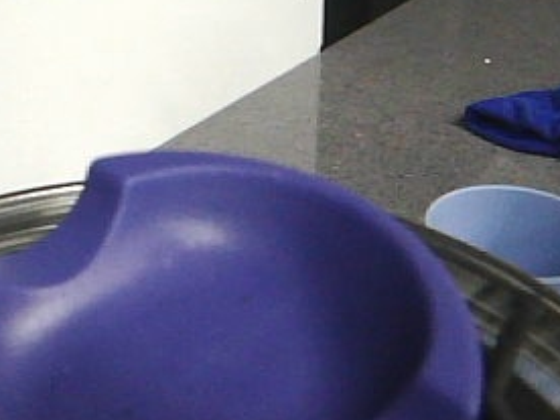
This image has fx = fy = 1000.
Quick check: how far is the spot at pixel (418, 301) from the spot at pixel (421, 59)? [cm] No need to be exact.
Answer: 85 centimetres
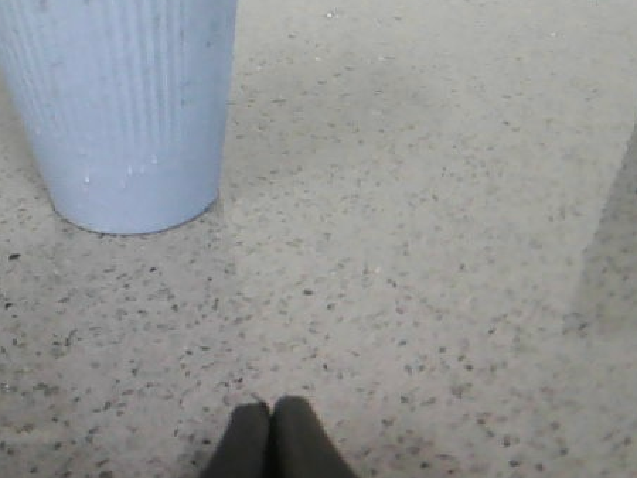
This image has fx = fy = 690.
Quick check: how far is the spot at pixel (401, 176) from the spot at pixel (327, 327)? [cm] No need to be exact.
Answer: 9 centimetres
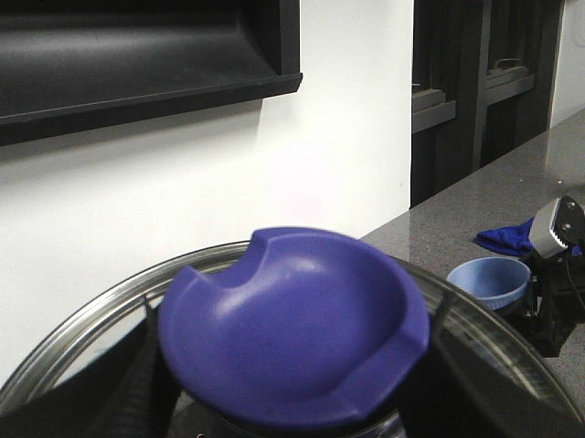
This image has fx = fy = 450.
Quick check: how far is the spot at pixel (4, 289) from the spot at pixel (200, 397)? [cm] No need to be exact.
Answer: 43 centimetres
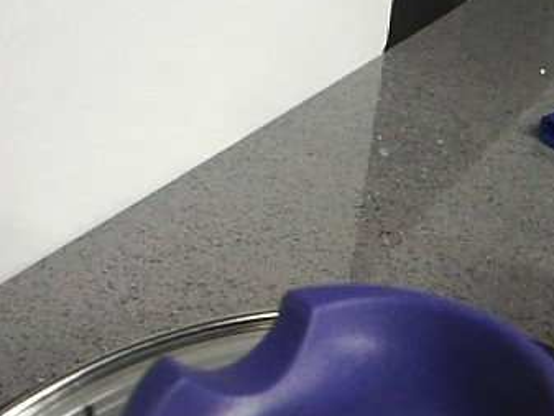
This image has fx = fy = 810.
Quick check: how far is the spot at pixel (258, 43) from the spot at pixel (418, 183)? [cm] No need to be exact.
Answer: 15 centimetres
